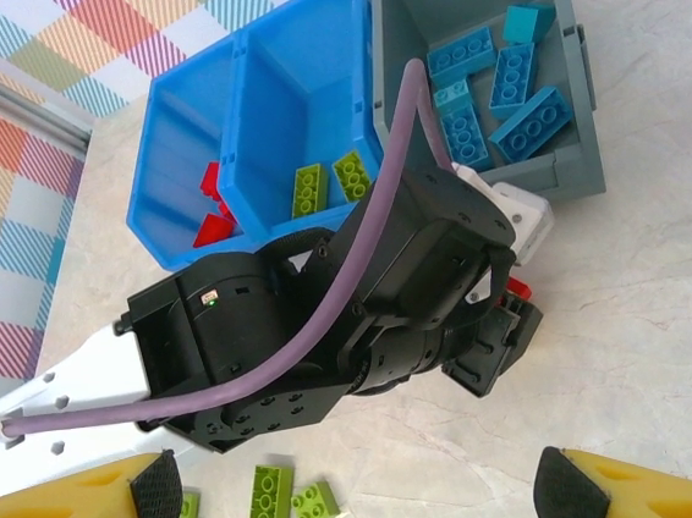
To drag the lime green rectangular plastic brick at column 272, row 494 away from the long blue lego at column 516, row 66, should I pull it rightward in the picture? no
If this image had been mistakenly mirrored left-to-right, on which side of the long blue lego at column 516, row 66 would the lime green rectangular plastic brick at column 272, row 494 appear, left or right? right
With pixel columns counted from the left edge, is the centre column minus the blue brick at column 545, row 113's column positive or negative? negative
If the photo is cropped starting at the lower edge, would the lime green rectangular plastic brick at column 272, row 494 be removed before the long blue lego at column 516, row 66? yes
